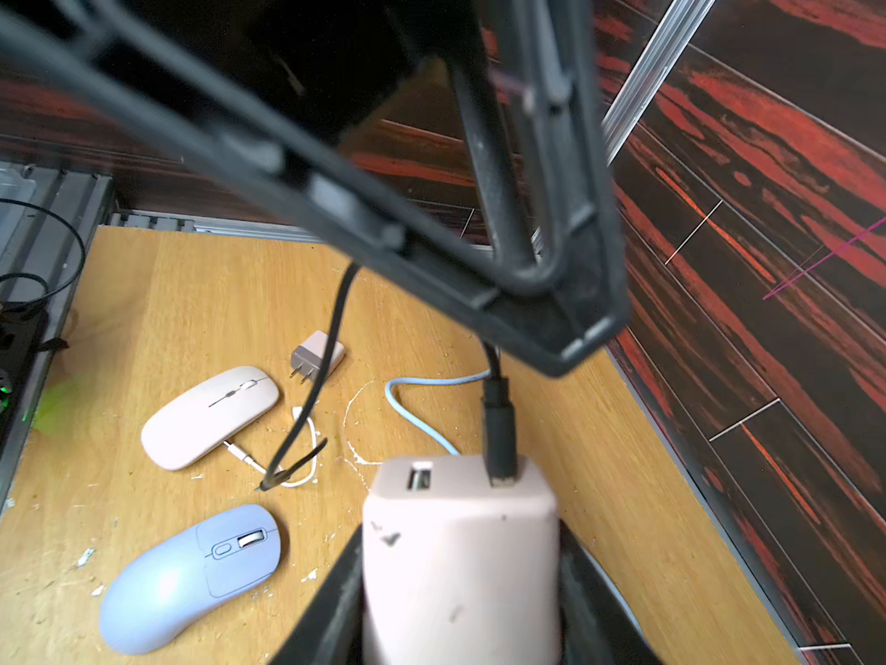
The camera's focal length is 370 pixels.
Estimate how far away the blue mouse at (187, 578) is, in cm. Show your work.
Real size: about 5.5 cm
Edge pixels: (164, 542), (209, 610)
Apparent size = sqrt((209 - 164)^2 + (610 - 542)^2) = 82 px
Depth = focal length * real size / apparent size = 370 * 5.5 / 82 = 24.8 cm
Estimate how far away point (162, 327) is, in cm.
39.5
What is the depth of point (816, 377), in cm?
42.2
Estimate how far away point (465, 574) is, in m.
0.073
